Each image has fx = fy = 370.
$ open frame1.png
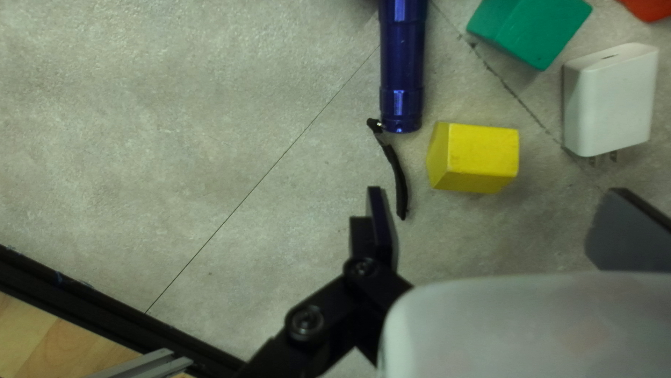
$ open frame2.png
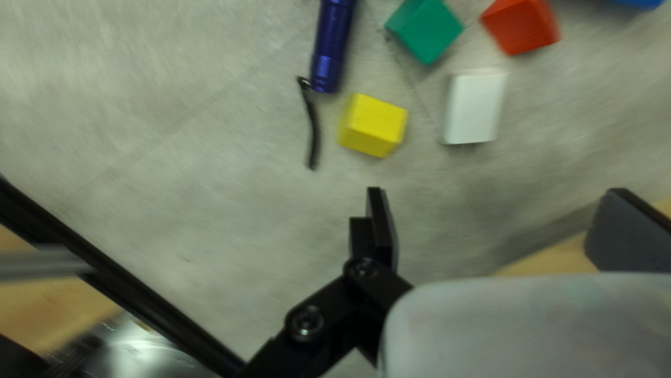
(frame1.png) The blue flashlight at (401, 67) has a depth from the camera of 19.2cm.
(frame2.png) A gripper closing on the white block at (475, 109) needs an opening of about 4.2cm.
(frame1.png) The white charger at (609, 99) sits 20.2cm from the camera.
